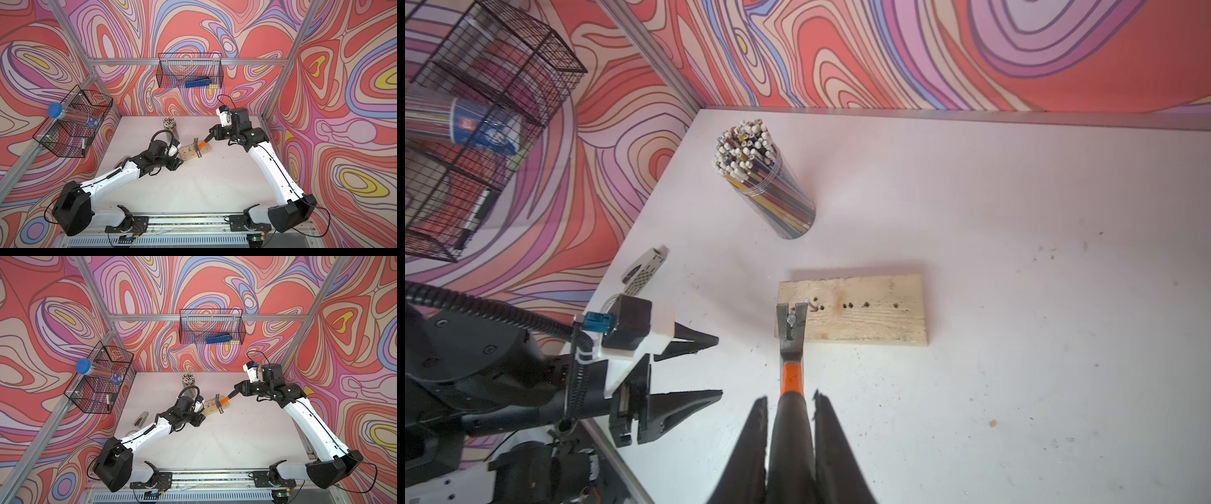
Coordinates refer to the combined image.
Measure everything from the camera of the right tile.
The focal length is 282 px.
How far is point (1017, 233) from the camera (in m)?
0.365
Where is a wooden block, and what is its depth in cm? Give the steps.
Location: (866, 320)
Opposite edges: (850, 278), (854, 342)
Size in pixels = √((854 − 850)² + (342 − 278)²) = 64 px
Actual size ≈ 8.1 cm
Distance from the camera = focal length × actual size / size in pixels = 282 × 8.1 / 64 = 35.7 cm
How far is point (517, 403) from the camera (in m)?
0.232
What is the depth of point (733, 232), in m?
0.570
